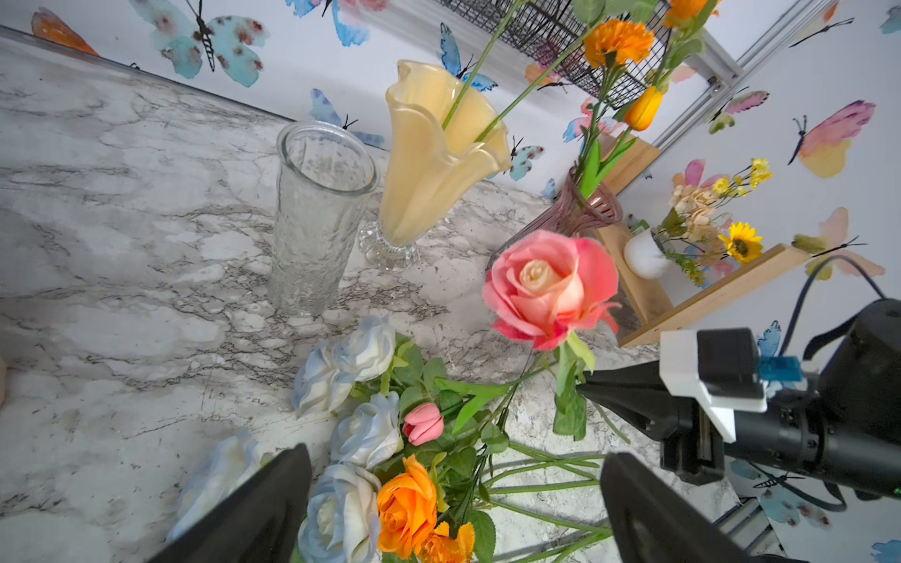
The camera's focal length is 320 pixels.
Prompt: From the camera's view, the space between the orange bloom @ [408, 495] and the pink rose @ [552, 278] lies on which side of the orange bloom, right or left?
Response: right

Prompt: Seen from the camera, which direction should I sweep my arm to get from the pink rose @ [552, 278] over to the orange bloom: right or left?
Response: left

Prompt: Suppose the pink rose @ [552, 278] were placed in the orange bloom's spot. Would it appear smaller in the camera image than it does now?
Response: yes

